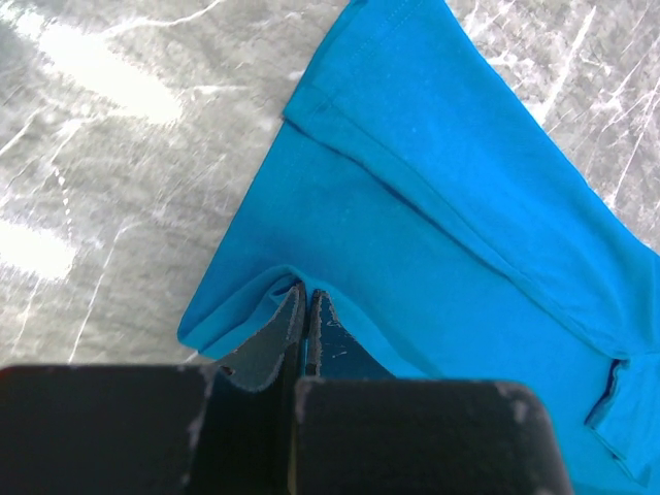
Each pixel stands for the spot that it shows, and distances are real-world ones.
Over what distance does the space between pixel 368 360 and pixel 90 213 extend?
0.509 ft

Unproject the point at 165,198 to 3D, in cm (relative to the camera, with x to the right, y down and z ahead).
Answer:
(-7.7, -2.5, 19.1)

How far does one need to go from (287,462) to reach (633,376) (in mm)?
449

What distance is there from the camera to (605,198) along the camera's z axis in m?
0.32

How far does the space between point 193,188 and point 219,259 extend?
0.124ft

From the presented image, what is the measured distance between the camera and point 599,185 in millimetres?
317

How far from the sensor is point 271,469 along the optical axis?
0.07m

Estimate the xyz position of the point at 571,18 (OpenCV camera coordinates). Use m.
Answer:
(0.163, -0.155, 0.267)

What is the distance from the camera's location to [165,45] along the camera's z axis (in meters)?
0.18

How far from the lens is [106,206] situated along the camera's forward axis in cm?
18.2

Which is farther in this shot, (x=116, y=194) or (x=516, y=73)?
(x=516, y=73)

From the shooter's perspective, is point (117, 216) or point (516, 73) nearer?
point (117, 216)

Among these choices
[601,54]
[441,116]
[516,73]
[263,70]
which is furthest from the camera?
[601,54]

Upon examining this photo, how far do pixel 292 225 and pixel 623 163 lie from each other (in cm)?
28.4

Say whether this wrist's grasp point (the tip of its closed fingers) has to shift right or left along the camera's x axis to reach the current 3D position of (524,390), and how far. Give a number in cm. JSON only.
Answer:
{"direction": "right", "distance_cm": 2.2}

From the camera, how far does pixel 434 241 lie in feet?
0.85

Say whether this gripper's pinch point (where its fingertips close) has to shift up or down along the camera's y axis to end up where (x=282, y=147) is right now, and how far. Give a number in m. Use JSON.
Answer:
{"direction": "up", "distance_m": 0.070}

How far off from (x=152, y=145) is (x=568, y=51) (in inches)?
10.84

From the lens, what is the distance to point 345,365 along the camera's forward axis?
0.08m

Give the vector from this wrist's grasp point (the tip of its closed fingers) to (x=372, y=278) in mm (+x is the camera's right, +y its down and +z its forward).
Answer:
(33, 0, 98)

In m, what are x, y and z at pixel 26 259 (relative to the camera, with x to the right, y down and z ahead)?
(-0.131, 0.004, 0.174)

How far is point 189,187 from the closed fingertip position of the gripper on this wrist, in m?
0.09

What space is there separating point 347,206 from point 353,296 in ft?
0.18

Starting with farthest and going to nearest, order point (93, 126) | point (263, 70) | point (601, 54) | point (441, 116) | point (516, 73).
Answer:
point (601, 54) → point (516, 73) → point (441, 116) → point (263, 70) → point (93, 126)

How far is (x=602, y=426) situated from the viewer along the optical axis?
0.39 meters

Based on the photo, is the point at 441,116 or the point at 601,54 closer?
the point at 441,116

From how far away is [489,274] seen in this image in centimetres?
28.4
